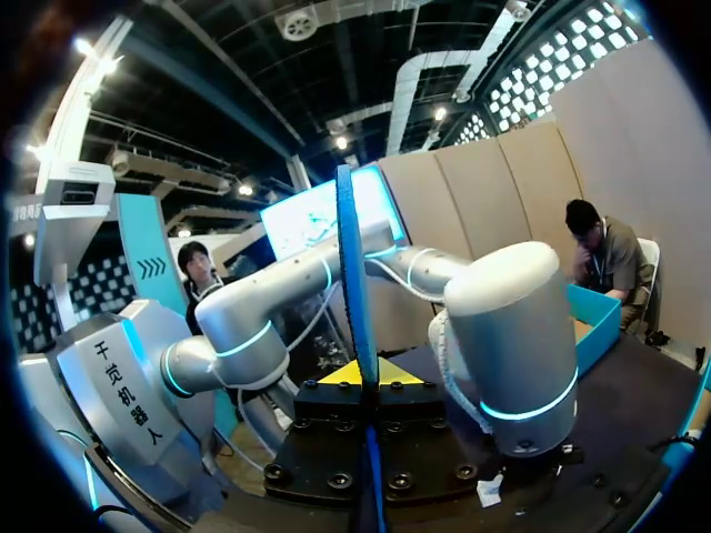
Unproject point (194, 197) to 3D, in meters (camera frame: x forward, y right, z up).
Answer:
(4.326, -4.336, 1.871)

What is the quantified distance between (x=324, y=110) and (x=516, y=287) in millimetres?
5475

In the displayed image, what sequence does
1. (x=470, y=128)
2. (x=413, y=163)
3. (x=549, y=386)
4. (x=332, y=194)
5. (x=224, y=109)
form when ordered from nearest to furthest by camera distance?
(x=549, y=386) → (x=332, y=194) → (x=413, y=163) → (x=224, y=109) → (x=470, y=128)

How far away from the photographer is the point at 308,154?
520.0cm

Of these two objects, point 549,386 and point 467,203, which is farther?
point 467,203

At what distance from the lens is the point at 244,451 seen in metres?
1.459

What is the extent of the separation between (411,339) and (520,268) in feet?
7.286

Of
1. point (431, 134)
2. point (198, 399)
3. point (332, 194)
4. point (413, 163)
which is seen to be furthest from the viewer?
point (431, 134)

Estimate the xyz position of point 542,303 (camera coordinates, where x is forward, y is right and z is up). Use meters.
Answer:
(0.113, 0.104, -0.018)

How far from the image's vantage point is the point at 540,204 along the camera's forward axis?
6.623 feet

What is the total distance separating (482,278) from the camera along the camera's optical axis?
0.139m

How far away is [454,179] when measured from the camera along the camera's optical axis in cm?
210.6

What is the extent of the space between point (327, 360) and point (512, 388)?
2.412 m

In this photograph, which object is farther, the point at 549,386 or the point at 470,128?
the point at 470,128

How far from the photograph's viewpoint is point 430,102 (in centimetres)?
456.8

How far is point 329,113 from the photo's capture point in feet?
14.095

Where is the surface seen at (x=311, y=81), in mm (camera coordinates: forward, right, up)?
(3158, -1110, 3558)

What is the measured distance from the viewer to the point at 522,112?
130.56 inches

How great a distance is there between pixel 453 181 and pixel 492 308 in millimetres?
2319

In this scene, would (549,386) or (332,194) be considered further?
(332,194)

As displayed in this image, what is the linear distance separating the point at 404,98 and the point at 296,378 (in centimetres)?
546.5

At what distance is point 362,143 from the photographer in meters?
5.777

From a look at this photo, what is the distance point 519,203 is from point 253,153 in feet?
17.607
